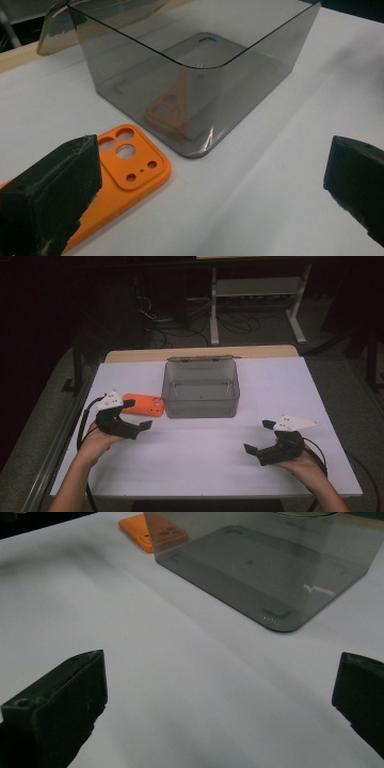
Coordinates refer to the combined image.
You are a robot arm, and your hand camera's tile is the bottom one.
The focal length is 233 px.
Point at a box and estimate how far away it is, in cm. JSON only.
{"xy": [290, 544], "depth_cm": 15.5}
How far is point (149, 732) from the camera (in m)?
0.158
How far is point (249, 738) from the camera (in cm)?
14.8
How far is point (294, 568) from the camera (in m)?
0.164
